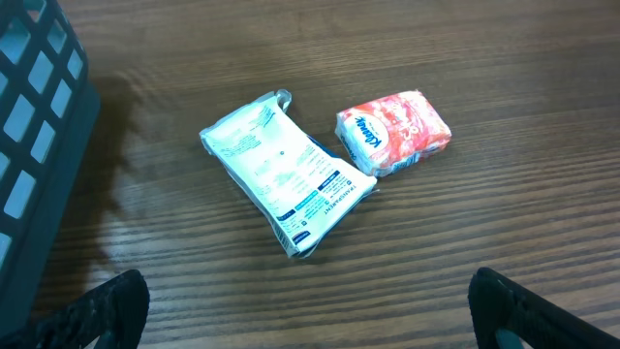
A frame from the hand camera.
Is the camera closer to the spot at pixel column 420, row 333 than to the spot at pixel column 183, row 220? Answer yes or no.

Yes

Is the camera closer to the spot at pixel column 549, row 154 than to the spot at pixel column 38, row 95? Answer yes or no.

No

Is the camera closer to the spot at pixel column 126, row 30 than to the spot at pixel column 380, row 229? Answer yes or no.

No

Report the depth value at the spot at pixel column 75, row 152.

9.4 inches

